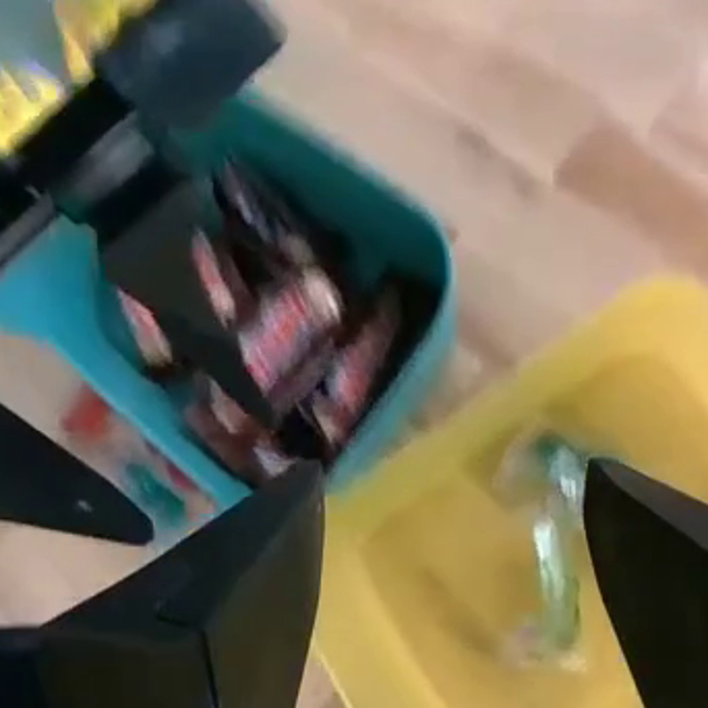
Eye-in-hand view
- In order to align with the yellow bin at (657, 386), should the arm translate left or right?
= right
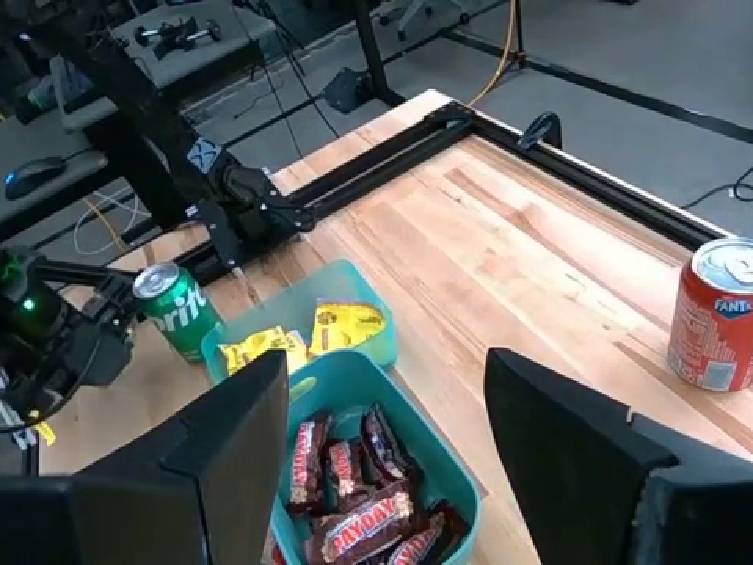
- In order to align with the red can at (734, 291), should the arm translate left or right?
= right
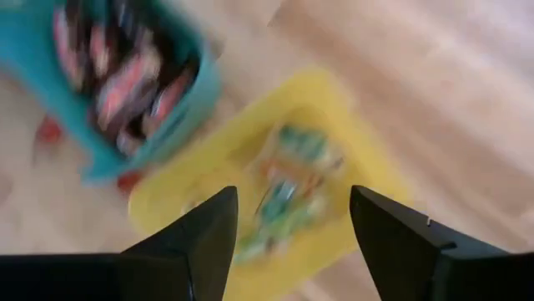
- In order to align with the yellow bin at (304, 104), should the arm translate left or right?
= right
